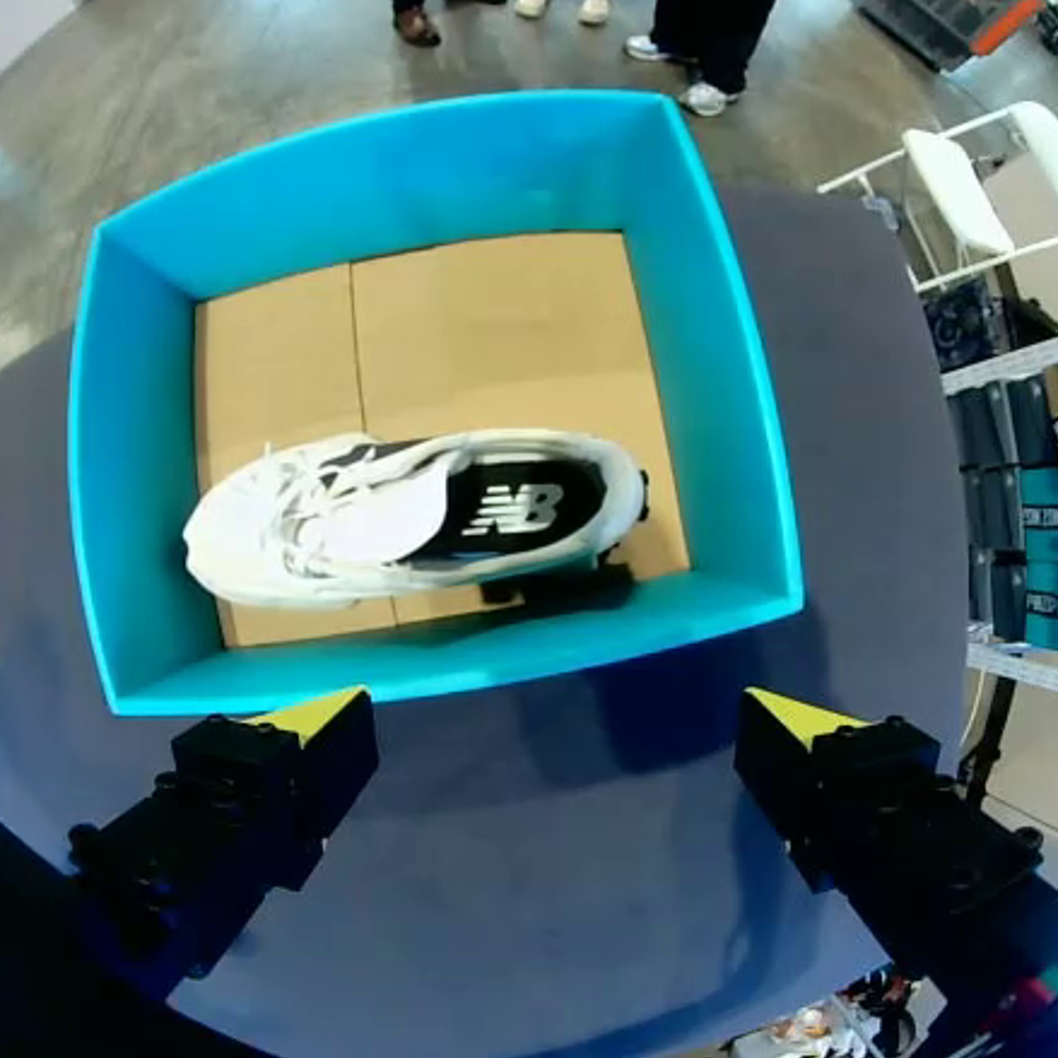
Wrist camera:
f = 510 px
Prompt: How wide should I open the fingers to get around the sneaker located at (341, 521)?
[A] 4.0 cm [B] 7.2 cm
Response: B

